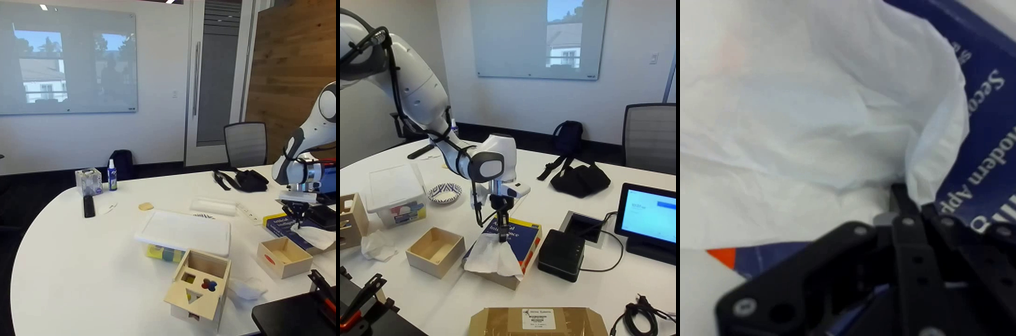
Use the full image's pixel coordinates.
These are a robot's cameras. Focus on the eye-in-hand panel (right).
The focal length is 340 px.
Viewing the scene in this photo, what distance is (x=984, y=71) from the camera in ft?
0.487

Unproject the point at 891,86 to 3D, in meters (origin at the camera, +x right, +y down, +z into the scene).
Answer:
(0.020, -0.037, 0.156)

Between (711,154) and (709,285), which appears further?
(709,285)

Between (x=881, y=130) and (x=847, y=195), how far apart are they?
0.126 ft

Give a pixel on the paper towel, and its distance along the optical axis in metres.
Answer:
[753, 126], 0.173 metres

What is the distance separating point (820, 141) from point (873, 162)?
0.091 feet

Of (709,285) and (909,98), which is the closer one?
(909,98)

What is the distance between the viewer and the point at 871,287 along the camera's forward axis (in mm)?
125

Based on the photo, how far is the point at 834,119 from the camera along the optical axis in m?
0.163

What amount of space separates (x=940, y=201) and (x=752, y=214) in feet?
0.321

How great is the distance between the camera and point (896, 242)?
0.109 metres

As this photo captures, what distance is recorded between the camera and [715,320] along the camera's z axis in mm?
79

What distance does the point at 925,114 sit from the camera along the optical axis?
0.509 feet

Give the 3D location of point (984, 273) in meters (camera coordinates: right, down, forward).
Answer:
(0.036, 0.028, 0.092)

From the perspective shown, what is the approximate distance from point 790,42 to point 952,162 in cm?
9.4

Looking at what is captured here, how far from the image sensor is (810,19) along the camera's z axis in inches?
6.11

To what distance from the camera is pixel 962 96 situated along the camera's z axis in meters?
0.146

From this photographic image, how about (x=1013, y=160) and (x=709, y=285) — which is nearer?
(x=1013, y=160)
